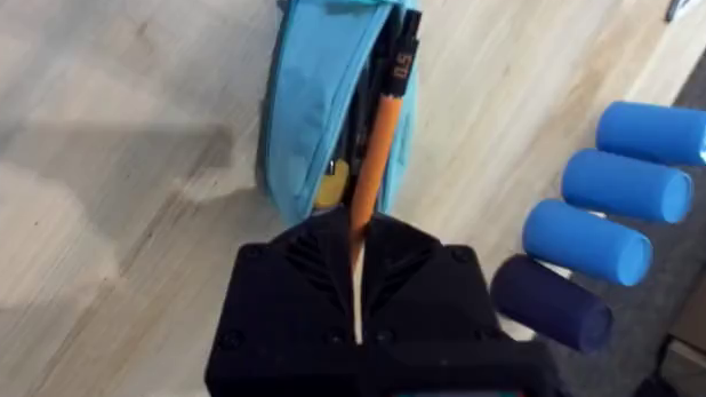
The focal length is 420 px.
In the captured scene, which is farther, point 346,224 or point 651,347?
point 651,347

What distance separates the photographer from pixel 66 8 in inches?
9.89

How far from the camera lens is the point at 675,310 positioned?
2976 millimetres

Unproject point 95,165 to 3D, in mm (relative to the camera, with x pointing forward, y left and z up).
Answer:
(276, 170, 22)

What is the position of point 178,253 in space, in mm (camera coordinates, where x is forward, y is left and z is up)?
(313, 130, -41)

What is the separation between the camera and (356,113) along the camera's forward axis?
30.5cm

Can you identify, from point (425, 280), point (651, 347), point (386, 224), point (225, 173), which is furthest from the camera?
point (651, 347)

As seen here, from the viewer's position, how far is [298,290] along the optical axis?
14.8cm

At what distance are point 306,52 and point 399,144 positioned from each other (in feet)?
0.286

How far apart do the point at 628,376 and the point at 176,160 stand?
350.3 centimetres

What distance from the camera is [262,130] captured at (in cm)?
32.1

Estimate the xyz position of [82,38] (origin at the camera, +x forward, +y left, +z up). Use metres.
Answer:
(0.258, 0.168, 0.100)

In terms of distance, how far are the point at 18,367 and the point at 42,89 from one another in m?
0.185

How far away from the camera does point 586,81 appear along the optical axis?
1.553ft

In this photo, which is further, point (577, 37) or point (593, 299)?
point (577, 37)

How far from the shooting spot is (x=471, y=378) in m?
0.110

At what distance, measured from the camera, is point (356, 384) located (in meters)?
0.109

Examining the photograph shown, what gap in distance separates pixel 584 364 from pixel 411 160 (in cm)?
277.2

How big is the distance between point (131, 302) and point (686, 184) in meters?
0.521

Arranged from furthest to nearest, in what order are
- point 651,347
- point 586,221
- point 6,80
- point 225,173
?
point 651,347
point 586,221
point 225,173
point 6,80

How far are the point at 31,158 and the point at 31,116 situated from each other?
2.6cm

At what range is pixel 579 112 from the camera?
48.0 cm

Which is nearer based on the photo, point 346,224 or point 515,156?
point 346,224
